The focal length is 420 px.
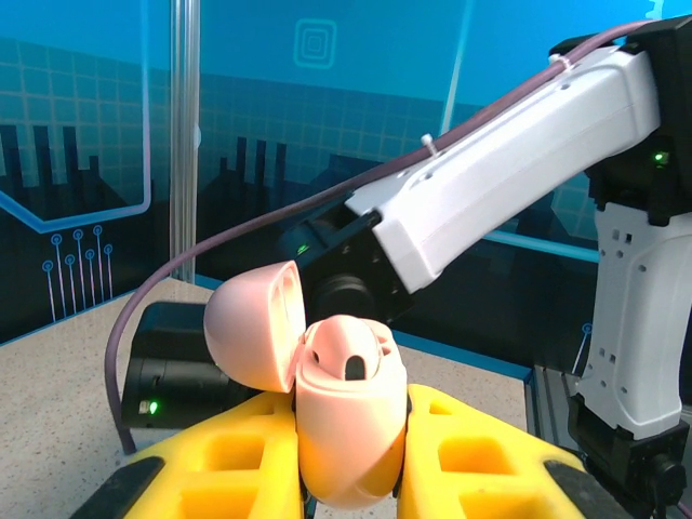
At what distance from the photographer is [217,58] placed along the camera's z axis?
0.780 metres

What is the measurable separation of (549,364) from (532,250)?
7.99 inches

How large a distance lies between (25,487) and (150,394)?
0.298 metres

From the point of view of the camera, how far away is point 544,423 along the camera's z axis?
1.865 ft

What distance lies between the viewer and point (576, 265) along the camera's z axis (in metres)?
0.658

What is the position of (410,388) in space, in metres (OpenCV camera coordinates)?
(0.013, 0.026, 0.084)

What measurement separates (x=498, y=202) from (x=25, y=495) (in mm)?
472

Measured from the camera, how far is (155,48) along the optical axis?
2.430ft

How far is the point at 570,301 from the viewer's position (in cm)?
67.4

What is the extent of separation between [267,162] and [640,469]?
702mm

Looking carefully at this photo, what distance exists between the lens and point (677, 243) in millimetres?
283

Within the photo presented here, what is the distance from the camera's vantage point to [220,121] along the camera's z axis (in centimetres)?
81.4

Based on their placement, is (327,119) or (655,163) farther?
(327,119)

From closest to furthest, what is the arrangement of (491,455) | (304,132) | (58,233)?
(491,455) → (58,233) → (304,132)

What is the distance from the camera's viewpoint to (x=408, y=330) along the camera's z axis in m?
0.787

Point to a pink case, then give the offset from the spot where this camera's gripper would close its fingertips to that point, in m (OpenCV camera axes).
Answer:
(348, 426), offset (-0.001, -0.007, -0.024)

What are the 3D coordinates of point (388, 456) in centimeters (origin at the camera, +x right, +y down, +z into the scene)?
(0.7, 3.3, 7.0)

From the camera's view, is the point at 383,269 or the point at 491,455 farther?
the point at 383,269
